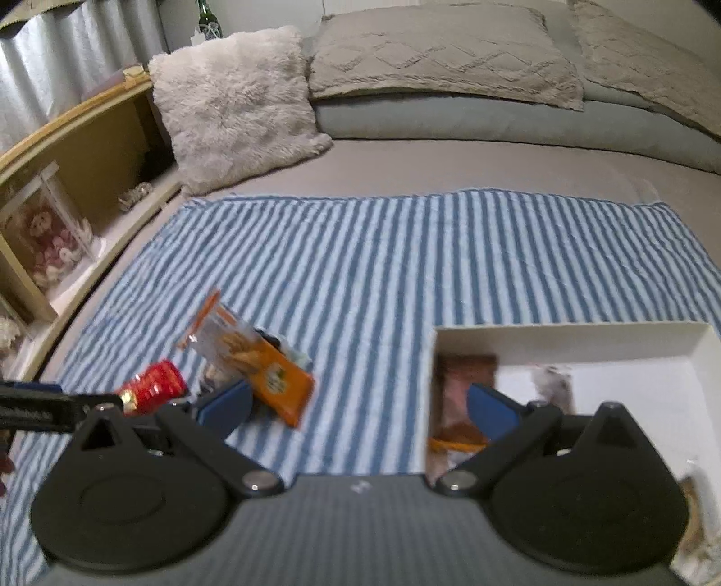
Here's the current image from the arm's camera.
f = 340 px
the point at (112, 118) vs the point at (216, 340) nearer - The point at (216, 340).
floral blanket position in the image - No floral blanket in this image.
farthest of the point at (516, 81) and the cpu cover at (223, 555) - Not found.
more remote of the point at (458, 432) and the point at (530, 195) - The point at (530, 195).
